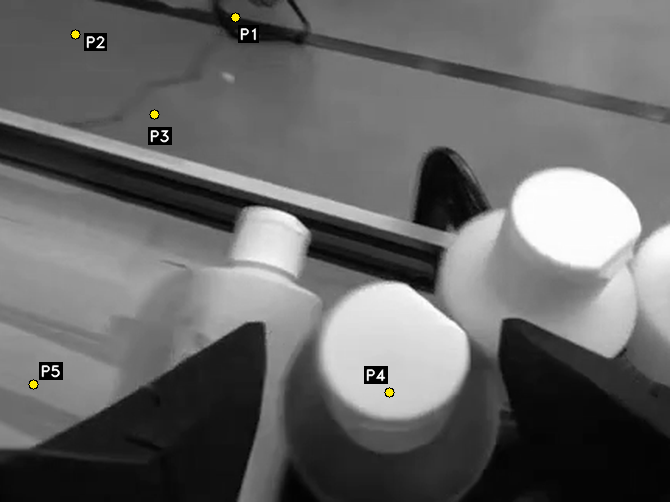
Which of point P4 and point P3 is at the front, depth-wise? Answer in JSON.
{"answer": "point P4"}

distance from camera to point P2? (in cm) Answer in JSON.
{"answer_cm": 186}

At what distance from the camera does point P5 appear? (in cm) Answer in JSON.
{"answer_cm": 26}

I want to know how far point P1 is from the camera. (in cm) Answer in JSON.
{"answer_cm": 185}

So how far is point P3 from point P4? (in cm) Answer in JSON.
{"answer_cm": 170}

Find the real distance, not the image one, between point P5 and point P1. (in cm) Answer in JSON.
{"answer_cm": 185}

